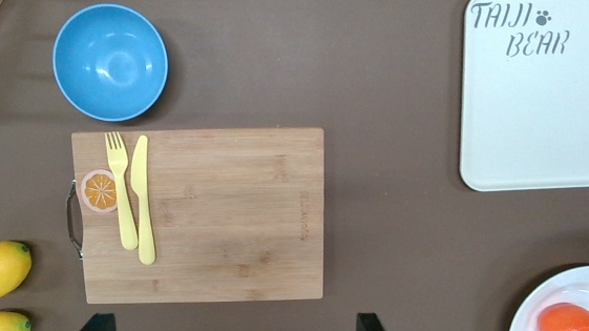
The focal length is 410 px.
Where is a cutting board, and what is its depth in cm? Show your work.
Pixel: (236, 194)
Edge pixels: (82, 217), (322, 213)
Span in pixels = √((322 - 82)² + (217 - 213)²) = 240 px
Real span ≈ 32.3 cm
Distance from the camera = focal length · real span / span in pixels = 410 · 32.3 / 240 = 55.2 cm
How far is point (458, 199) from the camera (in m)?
0.562
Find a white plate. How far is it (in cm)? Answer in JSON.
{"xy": [528, 59], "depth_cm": 53.3}
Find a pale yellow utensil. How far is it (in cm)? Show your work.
Pixel: (118, 159)
Edge pixels: (113, 133), (132, 248)
Span in pixels = √((132 - 113)² + (248 - 133)²) = 117 px
Real span ≈ 15.5 cm
Distance from the camera = focal length · real span / span in pixels = 410 · 15.5 / 117 = 54.3 cm
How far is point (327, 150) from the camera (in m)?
0.549
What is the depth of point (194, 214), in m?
0.545
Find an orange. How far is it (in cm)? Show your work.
Pixel: (97, 189)
Edge pixels: (98, 169), (98, 211)
Span in pixels = 211 - 169 = 42 px
Real span ≈ 5.6 cm
Distance from the camera = focal length · real span / span in pixels = 410 · 5.6 / 42 = 54.7 cm
